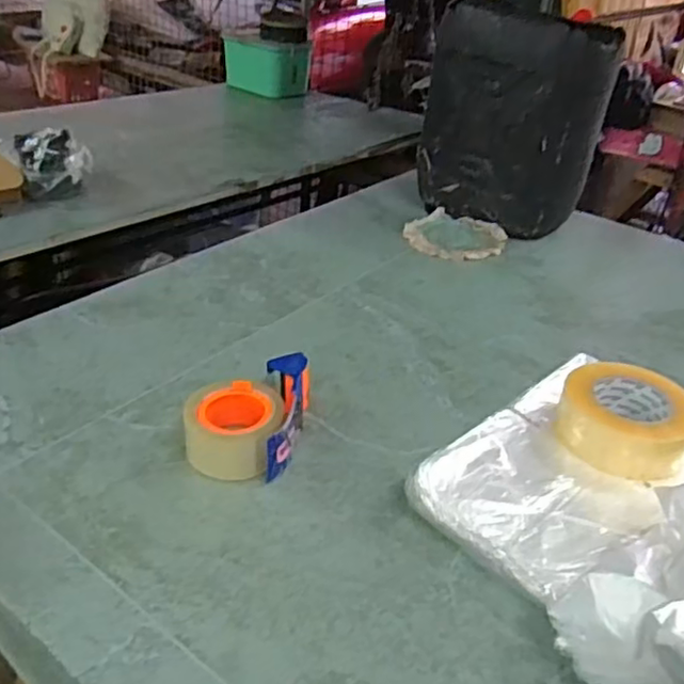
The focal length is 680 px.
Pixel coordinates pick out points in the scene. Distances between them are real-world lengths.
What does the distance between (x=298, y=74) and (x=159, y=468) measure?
7.768 ft

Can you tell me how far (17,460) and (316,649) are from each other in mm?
359

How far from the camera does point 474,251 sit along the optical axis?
116.4 cm

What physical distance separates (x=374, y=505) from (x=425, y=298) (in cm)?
42.5

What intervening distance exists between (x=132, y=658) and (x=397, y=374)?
44.6 cm

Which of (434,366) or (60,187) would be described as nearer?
(434,366)

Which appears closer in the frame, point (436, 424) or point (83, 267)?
point (436, 424)

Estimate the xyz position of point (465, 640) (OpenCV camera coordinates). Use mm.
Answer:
(99, 237, 545)

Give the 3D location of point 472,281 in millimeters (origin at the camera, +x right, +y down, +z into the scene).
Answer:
(206, -97, 1067)

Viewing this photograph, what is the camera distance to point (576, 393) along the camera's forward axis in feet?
2.288

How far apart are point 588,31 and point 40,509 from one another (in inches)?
40.29

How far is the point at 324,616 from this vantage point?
1.805 feet

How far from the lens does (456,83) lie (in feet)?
3.885

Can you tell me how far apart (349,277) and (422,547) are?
53.8 cm

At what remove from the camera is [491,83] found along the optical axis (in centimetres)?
113.4

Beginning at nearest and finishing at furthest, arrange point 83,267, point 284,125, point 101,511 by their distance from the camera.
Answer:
point 101,511 → point 83,267 → point 284,125

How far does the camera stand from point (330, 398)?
2.652 ft

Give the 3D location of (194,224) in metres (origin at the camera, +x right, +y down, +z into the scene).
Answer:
(-0.489, -0.391, 2.243)

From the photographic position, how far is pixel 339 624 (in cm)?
54.5

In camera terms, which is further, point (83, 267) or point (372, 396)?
point (83, 267)

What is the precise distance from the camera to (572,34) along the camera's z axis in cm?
104.3

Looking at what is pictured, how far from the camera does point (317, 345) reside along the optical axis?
0.891 meters

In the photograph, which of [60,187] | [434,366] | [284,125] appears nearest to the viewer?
[434,366]
